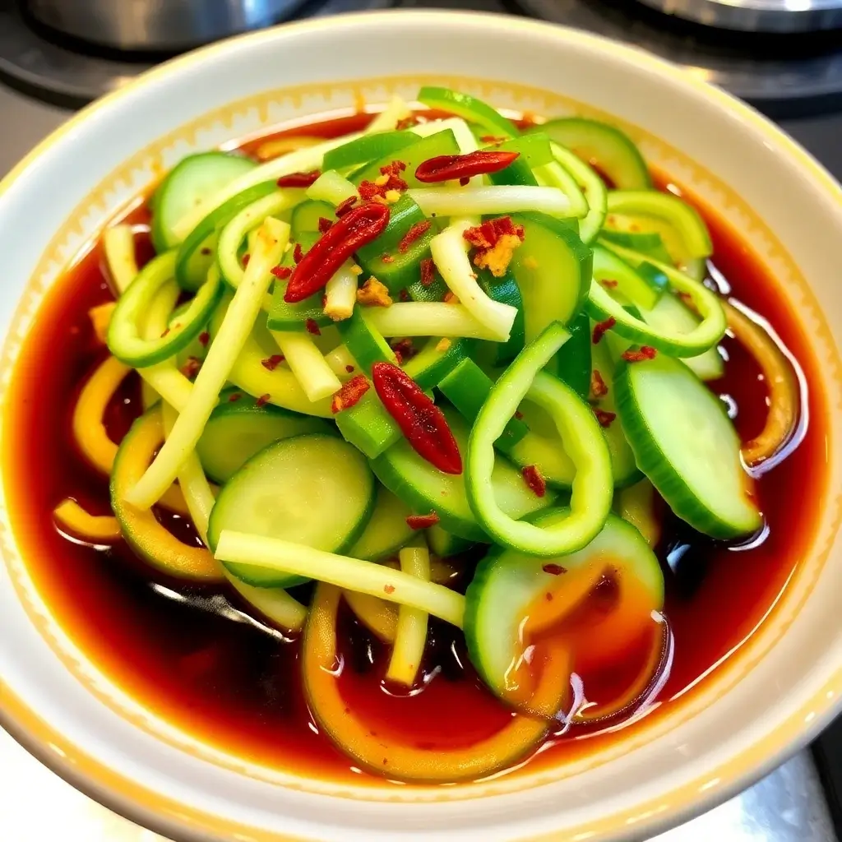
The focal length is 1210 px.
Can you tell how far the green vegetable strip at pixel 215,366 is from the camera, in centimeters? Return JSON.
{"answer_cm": 25.8}
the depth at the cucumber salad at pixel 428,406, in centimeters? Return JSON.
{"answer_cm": 24.4}
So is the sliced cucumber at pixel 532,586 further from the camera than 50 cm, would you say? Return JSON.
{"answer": false}
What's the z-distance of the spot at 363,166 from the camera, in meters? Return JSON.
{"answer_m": 0.277}
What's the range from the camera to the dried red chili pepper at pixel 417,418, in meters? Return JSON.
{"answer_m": 0.244}
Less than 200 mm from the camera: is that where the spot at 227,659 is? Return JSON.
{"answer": false}
